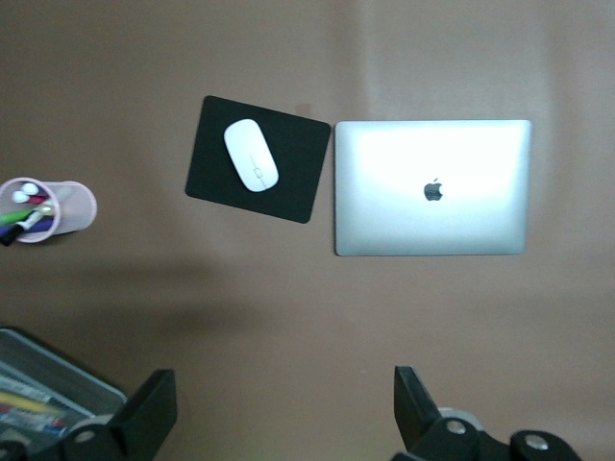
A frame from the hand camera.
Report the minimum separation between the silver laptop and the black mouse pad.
about 1.0 cm
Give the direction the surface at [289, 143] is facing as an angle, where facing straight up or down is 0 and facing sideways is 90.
about 0 degrees
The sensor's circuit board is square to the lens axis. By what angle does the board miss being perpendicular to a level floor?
about 84 degrees
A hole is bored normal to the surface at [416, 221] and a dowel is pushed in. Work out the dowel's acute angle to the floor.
about 90 degrees
